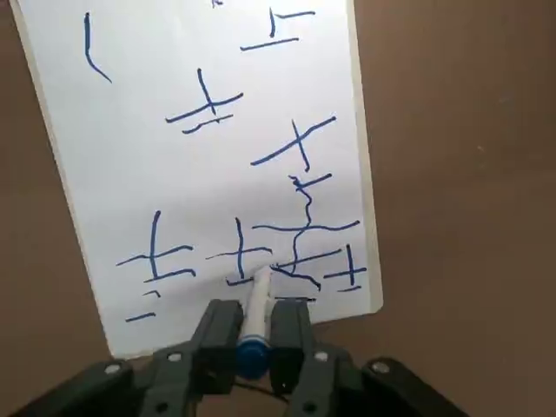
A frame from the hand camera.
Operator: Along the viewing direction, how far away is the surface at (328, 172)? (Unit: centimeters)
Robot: 25.3cm.
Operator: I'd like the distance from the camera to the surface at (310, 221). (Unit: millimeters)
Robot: 259mm.
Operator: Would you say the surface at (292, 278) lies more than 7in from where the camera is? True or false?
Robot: True.
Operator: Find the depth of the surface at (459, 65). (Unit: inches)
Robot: 9.8in.
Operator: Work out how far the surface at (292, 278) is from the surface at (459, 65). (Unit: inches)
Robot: 8.1in.
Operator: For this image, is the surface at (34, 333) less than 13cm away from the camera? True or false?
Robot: False.
